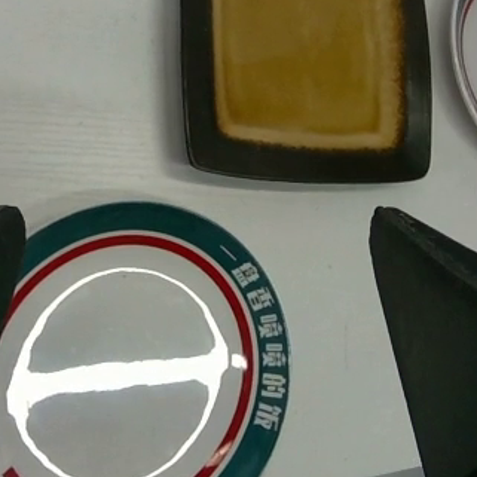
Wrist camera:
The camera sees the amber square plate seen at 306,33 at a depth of 408 mm.
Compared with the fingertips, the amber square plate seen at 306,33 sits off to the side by 69 mm to the right.
